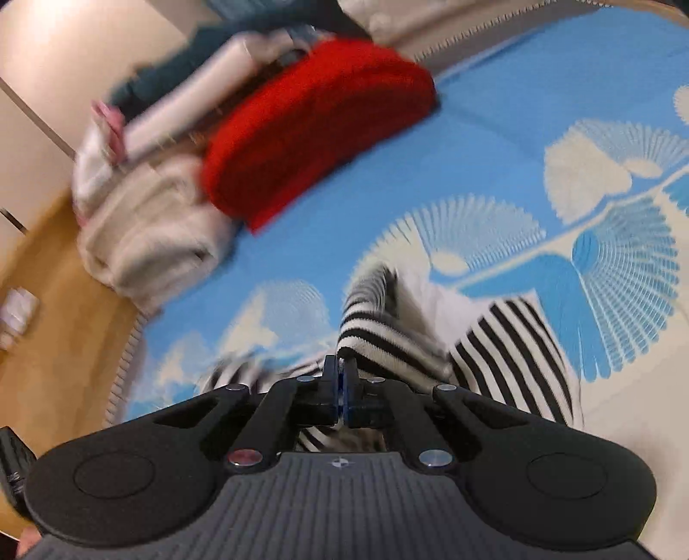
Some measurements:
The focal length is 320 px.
[request] If you stretched a string from the blue-and-white bedspread at (495, 141) straight to the striped garment at (508, 344), how long would it be?
[reply] Approx. 35.6 cm
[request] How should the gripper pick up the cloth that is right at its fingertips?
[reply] Pinch a raised fold gently and lift slowly.
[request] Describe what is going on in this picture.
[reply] A black gripper is reaching over a bed, with a black-and-white striped cloth item at its fingertips. The bed has a blue and cream cover with fan-like patterns. A red item and a stack of folded fabrics lie toward the far left side.
[request] The spot at (242, 83) to the spot at (120, 351), how far?
[reply] Approx. 95.2 cm
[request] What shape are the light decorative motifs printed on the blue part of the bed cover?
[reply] Fan-like, with radiating lines.
[request] From the camera's point of view, is the blue-and-white bedspread at (495, 141) or the spot at (242, 83) farther away?
[reply] The spot at (242, 83)
[request] The spot at (219, 304) to the spot at (329, 222), how far?
[reply] Approx. 31.9 cm
